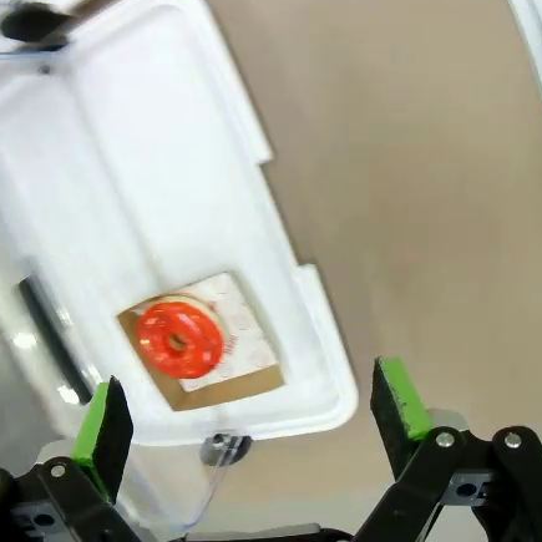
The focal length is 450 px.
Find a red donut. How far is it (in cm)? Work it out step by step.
Location: (180, 335)
Edge pixels: (150, 306), (212, 368)
Span in the image = √((212 − 150)² + (368 − 306)²) = 88 px
Physical span ≈ 8.7 cm
Distance from the camera = focal length × physical span ÷ span in the image = 450 × 8.7 ÷ 88 = 44.5 cm
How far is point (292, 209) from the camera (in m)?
0.402
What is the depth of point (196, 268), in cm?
44.6
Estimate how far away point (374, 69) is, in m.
0.339
